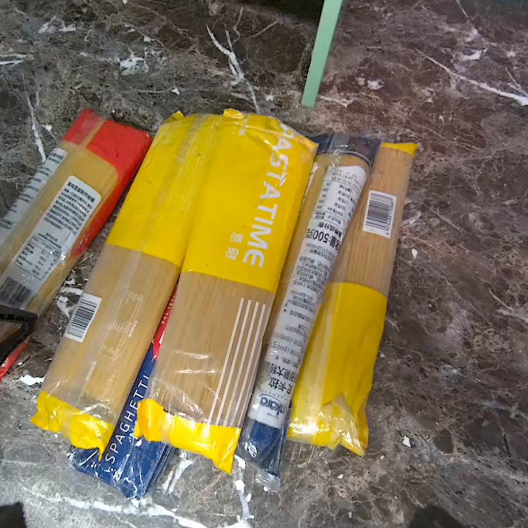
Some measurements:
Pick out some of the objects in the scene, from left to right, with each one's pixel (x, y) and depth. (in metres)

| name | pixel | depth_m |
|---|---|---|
| yellow spaghetti package | [91, 377] | 0.303 |
| blue spaghetti package | [131, 465] | 0.298 |
| yellow spaghetti package | [257, 180] | 0.318 |
| yellow spaghetti package | [333, 386] | 0.299 |
| blue spaghetti package | [340, 168] | 0.323 |

